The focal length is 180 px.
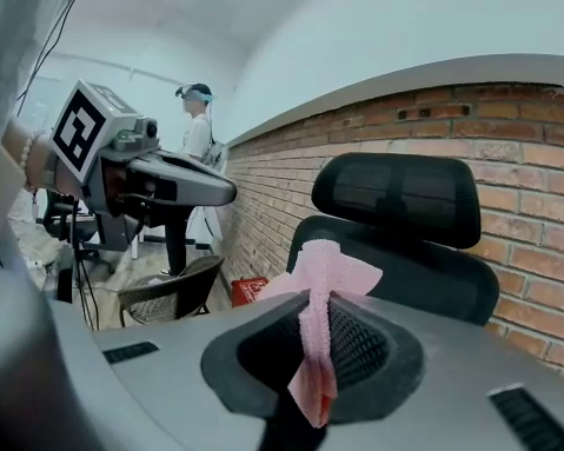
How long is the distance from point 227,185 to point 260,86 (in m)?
1.529

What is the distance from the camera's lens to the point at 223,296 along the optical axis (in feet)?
5.841

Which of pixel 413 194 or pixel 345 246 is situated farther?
pixel 345 246

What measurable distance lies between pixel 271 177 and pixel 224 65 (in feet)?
8.176

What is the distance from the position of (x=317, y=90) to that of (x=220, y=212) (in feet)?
6.531

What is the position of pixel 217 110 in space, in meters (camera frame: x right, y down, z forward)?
(-1.022, -1.651, 2.285)

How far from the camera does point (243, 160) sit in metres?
1.768

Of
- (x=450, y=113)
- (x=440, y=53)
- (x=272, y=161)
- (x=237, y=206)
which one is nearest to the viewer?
(x=440, y=53)

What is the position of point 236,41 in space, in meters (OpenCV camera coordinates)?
(-0.923, -2.928, 2.034)

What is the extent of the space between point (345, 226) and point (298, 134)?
70.5 centimetres

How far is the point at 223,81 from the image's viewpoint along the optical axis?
2195mm

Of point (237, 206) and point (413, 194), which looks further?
point (237, 206)

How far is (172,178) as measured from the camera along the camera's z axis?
0.508 ft

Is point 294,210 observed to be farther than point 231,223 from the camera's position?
No

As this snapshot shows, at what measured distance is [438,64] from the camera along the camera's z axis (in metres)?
0.213

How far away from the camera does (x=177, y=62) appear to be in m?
1.847

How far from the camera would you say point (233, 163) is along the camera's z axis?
2.077 metres

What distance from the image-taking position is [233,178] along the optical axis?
1.958 m

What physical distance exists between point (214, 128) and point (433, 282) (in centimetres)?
286.8

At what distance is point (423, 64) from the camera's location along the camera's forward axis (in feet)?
0.783

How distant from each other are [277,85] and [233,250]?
4.594 feet

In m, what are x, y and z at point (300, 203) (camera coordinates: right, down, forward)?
(0.090, -0.108, 0.857)

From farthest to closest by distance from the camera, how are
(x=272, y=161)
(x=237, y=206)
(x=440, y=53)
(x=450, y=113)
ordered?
(x=237, y=206)
(x=272, y=161)
(x=450, y=113)
(x=440, y=53)
